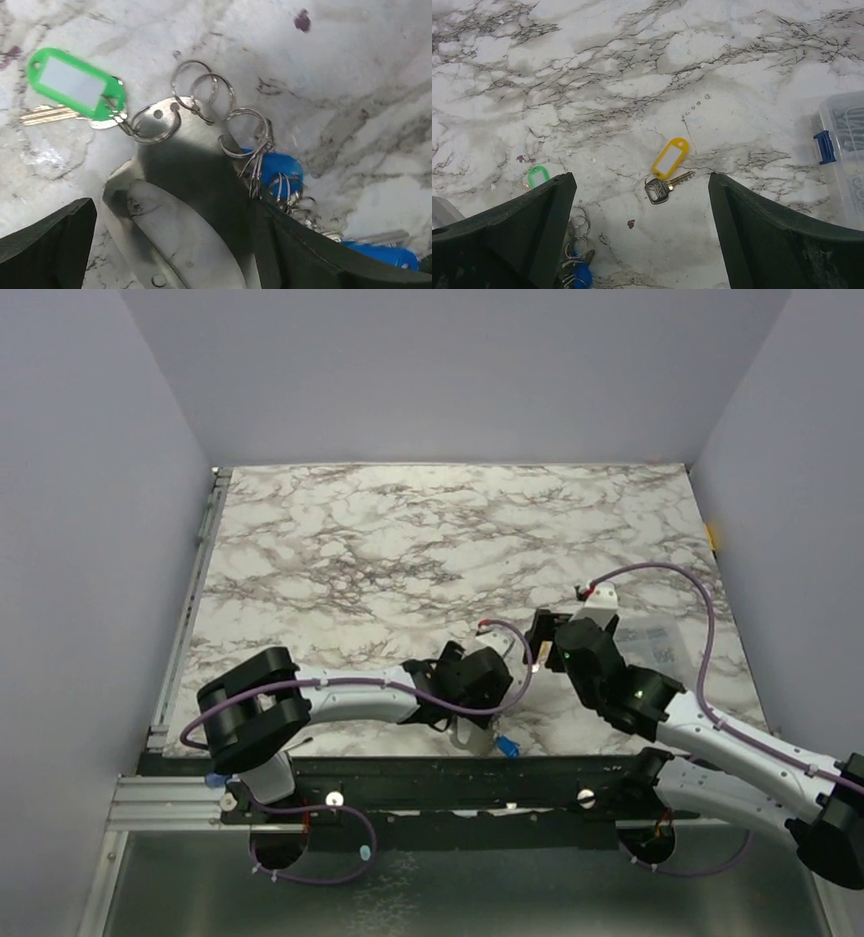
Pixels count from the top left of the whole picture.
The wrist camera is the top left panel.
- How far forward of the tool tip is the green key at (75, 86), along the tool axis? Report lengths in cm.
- 4.8 centimetres or so.
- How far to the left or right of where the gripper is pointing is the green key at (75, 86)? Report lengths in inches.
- Estimate: 1.8 inches left.
